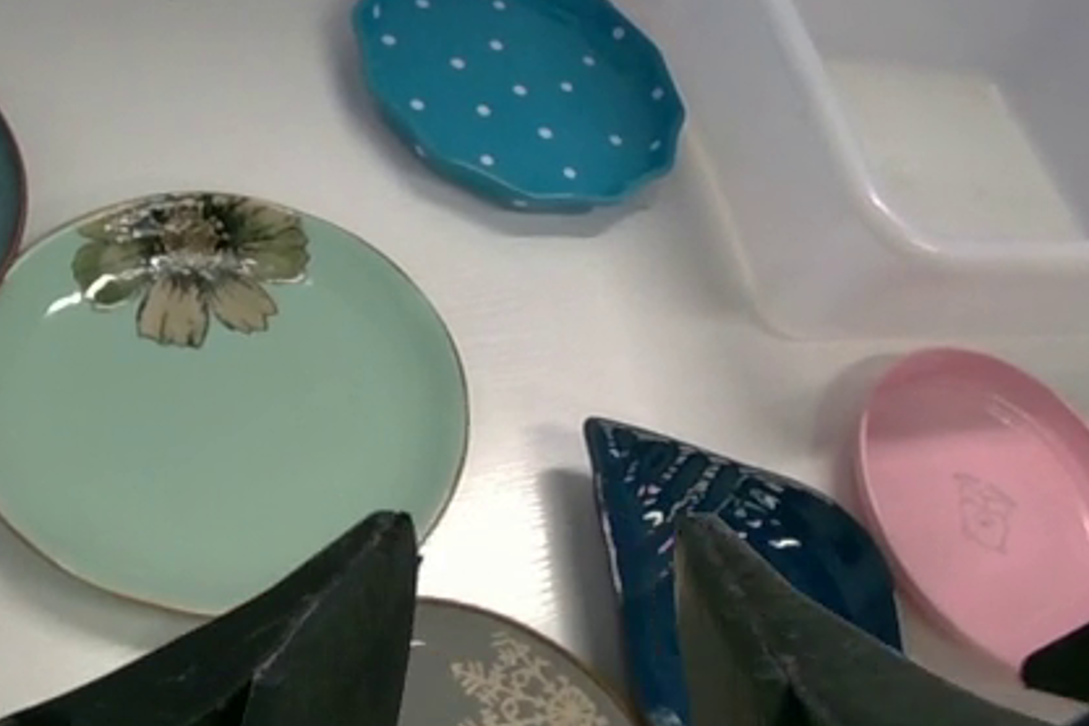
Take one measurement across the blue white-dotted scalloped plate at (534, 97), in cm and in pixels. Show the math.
Physical size ≈ 19.7 cm
Edge pixels: (361, 0), (673, 164)
Size in the image = √((673 − 361)² + (164 − 0)²) = 352 px
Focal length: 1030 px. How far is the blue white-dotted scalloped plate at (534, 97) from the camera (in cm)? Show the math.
Distance from the camera = focal length × physical size / size in the image = 1030 × 19.7 / 352 = 57.6 cm
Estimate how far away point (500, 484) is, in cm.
46.1
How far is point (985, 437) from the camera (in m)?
0.60
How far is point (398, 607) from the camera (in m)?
0.14
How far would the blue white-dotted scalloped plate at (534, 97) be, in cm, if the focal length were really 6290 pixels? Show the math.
Distance from the camera = focal length × physical size / size in the image = 6290 × 19.7 / 352 = 352.0 cm
